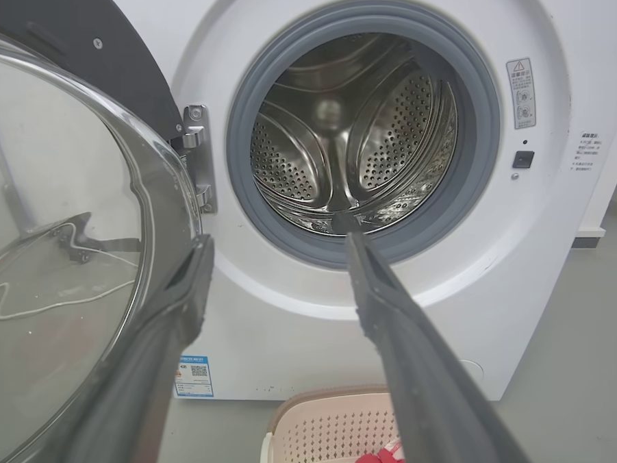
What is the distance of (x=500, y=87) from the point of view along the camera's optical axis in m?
0.397

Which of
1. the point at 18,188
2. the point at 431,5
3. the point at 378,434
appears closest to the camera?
the point at 18,188

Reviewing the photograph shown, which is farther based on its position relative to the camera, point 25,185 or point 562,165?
point 562,165

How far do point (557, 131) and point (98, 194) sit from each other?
50.1cm

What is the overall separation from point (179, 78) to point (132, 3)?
0.083 meters

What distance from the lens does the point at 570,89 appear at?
1.250 feet

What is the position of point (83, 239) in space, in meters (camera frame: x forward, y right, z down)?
(0.244, -0.172, 0.006)

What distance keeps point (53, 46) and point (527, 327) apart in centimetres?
68.2

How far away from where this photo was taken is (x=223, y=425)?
60.5 cm

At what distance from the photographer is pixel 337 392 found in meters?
0.512

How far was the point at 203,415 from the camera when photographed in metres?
0.619

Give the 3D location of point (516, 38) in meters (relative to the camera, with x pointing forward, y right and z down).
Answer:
(0.370, 0.228, -0.212)

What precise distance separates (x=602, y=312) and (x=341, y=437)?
81.0cm

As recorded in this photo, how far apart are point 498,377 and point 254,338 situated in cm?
43.3

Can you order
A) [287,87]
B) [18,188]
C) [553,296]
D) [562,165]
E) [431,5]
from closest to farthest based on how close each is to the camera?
[18,188] → [431,5] → [562,165] → [287,87] → [553,296]

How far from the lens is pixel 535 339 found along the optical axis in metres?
0.822

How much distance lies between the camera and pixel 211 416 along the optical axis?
0.617 metres

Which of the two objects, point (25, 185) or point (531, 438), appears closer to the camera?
point (25, 185)

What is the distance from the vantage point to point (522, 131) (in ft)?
1.383

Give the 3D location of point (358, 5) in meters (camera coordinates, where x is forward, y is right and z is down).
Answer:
(0.351, 0.052, -0.241)

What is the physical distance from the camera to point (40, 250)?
0.218m

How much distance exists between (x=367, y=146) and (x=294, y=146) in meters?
0.174

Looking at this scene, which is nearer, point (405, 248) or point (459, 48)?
point (459, 48)
